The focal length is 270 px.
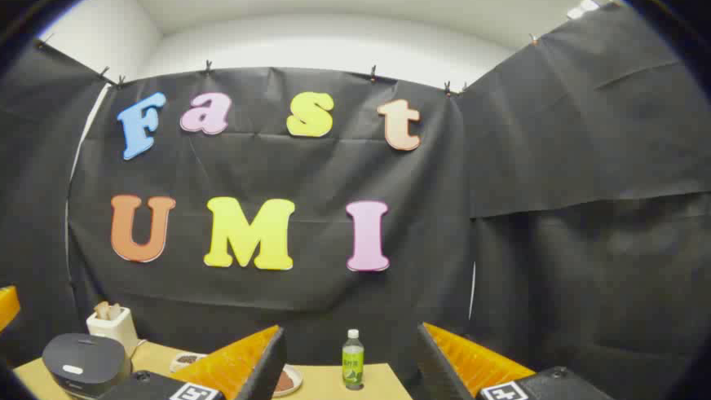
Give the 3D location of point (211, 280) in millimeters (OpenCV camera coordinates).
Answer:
(-560, 342, 857)

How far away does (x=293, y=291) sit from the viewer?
0.913 m

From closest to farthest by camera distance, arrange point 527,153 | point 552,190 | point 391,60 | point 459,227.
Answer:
point 552,190 < point 527,153 < point 459,227 < point 391,60

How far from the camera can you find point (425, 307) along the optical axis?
952 millimetres

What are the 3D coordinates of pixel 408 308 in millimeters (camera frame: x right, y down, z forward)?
(219, 487, 949)

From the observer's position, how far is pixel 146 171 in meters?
0.858

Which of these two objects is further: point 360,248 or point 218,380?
point 360,248

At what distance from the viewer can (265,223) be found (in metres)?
0.967

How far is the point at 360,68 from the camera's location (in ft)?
4.026

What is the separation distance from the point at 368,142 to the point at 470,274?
0.772 metres

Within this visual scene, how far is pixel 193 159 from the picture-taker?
0.934 m

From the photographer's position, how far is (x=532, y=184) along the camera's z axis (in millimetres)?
748

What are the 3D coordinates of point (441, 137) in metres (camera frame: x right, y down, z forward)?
(0.401, -0.341, 1.151)

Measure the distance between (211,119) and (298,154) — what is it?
449 mm

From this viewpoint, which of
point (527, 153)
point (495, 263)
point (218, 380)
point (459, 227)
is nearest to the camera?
point (218, 380)

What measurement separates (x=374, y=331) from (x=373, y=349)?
8.9cm

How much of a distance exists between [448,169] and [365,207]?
42.4 cm

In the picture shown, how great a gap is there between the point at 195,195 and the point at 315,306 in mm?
696

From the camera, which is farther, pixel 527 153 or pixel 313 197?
pixel 313 197

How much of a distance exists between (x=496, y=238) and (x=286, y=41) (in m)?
1.555

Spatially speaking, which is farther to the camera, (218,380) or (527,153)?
(527,153)

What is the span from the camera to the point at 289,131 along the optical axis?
1.056 metres

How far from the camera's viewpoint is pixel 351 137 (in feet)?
3.614
